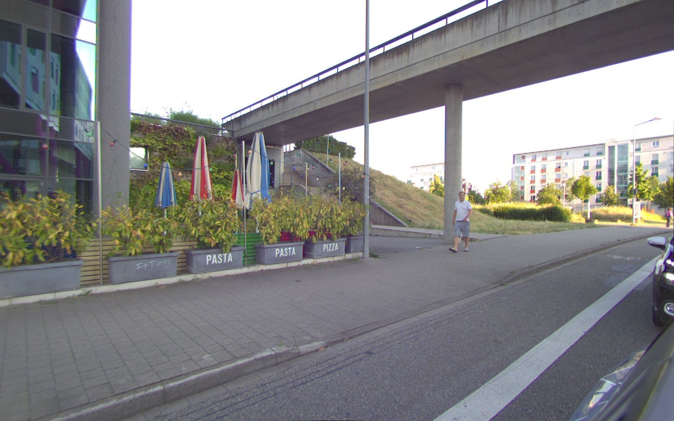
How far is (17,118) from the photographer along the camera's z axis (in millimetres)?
11194

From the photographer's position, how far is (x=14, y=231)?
477 centimetres

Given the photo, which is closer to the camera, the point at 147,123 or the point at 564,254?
the point at 564,254

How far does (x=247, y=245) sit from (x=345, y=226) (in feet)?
8.95

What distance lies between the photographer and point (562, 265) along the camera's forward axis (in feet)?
28.3

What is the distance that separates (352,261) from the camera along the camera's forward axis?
27.2ft

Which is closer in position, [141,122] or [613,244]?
[613,244]

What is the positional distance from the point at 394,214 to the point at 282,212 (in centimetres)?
1379

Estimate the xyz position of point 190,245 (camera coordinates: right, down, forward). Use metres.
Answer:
(-2.68, 0.70, 6.57)

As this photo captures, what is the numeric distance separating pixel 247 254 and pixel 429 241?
24.9 feet

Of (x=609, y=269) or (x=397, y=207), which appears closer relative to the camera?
(x=609, y=269)

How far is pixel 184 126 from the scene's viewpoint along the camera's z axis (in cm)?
2243

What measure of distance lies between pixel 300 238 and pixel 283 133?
13.7 meters

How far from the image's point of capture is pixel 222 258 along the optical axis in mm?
6609

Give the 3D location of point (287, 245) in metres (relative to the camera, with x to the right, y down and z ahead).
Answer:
(-0.97, 0.81, 7.53)

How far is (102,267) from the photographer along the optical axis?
5.78 m

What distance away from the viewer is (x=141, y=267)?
18.7 feet

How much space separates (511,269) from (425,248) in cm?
343

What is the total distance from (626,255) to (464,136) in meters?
5.96

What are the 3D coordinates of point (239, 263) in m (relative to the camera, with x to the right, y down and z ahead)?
(-1.82, 1.08, 6.87)

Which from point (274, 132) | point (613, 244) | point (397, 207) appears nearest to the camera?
point (613, 244)

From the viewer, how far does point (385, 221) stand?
20984 millimetres

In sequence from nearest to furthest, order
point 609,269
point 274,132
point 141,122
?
1. point 609,269
2. point 141,122
3. point 274,132
